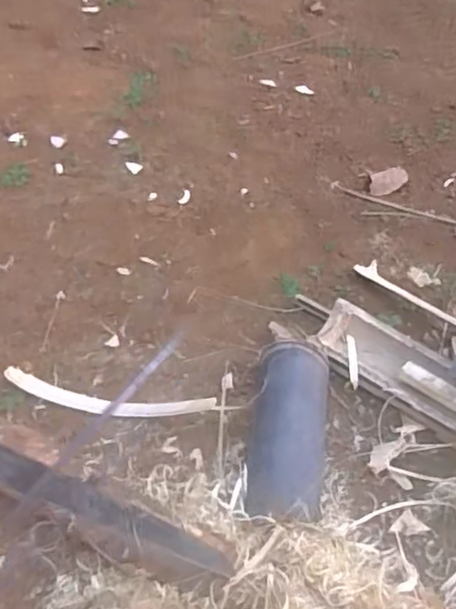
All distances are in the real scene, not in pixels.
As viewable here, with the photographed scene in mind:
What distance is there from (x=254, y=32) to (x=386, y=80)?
336 millimetres

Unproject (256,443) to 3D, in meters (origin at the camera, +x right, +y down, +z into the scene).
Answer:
(0.035, 0.160, 0.739)

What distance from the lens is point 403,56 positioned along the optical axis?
151.5cm

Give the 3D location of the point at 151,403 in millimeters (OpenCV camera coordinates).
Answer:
(-92, 123, 817)

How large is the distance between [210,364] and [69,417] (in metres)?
0.187

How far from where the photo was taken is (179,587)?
625 millimetres

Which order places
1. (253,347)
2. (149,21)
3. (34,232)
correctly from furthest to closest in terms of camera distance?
(149,21)
(34,232)
(253,347)

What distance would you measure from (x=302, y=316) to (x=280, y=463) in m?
0.285

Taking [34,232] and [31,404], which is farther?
[34,232]

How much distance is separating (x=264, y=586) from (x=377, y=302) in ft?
1.588

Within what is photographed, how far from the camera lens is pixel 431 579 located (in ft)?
2.243

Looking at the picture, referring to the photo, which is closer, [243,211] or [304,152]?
[243,211]

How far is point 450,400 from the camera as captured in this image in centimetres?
79.4

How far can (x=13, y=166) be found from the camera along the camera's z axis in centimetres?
116.1

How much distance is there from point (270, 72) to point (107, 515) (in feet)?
3.875

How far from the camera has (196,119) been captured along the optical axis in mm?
1289

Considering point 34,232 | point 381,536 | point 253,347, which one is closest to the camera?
point 381,536

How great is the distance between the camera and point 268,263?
40.29 inches

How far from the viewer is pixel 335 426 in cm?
82.3

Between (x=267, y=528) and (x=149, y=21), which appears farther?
(x=149, y=21)

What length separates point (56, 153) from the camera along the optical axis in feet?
3.934

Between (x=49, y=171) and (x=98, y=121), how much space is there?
0.177 metres

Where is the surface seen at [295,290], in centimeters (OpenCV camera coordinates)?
(10.5, -2.0, 97.7)
